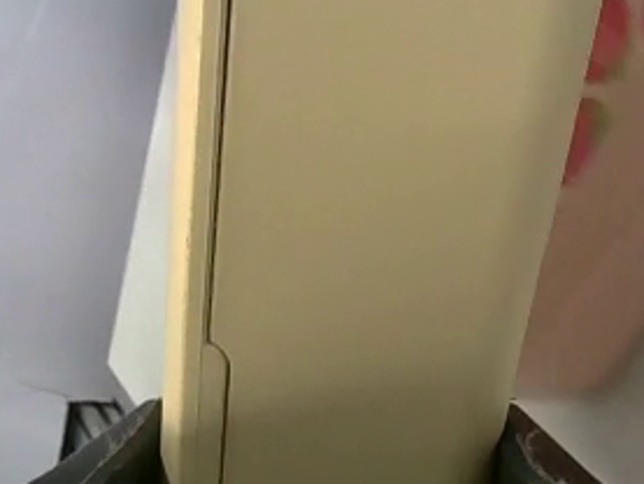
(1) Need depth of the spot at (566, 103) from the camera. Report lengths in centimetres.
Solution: 10.2 centimetres.
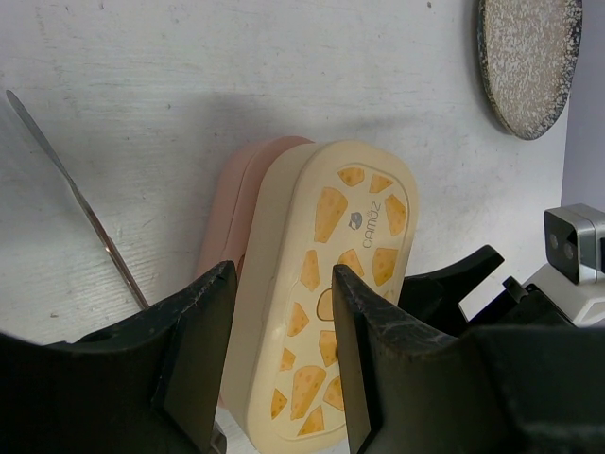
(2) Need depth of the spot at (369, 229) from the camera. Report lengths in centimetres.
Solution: 22.2 centimetres.
